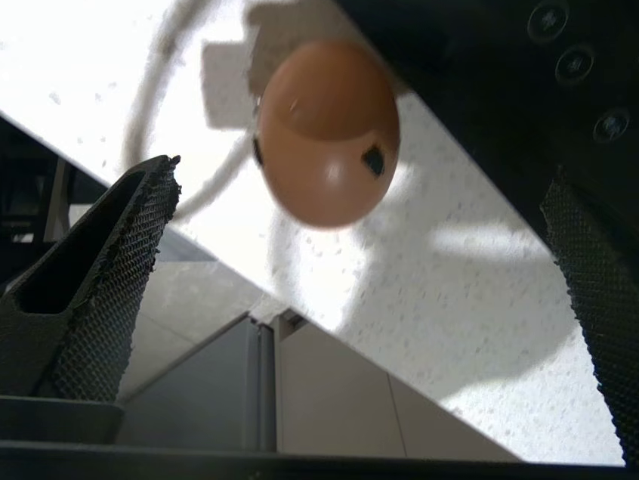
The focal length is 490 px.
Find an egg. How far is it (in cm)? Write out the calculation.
Pixel: (328, 133)
Endpoints: (314, 227), (341, 40)
Span in the image = √((341 - 314)² + (227 - 40)²) = 189 px
True span ≈ 5.4 cm
Depth = focal length × true span / span in the image = 490 × 5.4 / 189 = 14.0 cm
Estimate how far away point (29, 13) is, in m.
0.139
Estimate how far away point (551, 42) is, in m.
0.149
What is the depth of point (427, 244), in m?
0.207
